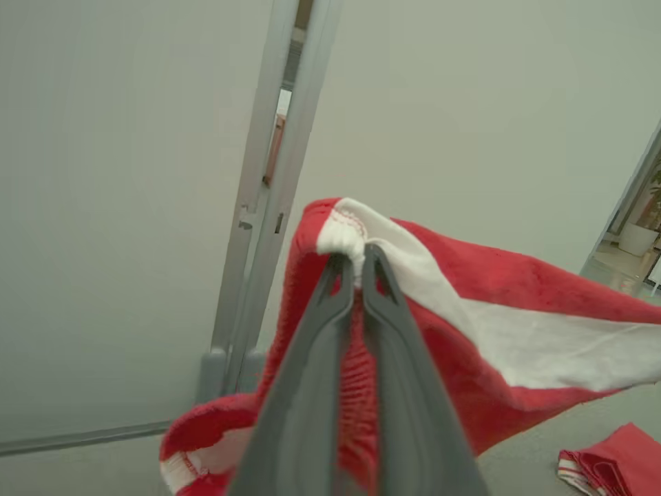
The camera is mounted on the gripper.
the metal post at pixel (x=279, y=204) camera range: 52 cm
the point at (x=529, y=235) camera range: 79 cm
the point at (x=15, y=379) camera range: 48 cm
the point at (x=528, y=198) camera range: 73 cm
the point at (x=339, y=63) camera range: 46 cm
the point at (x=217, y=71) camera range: 42 cm
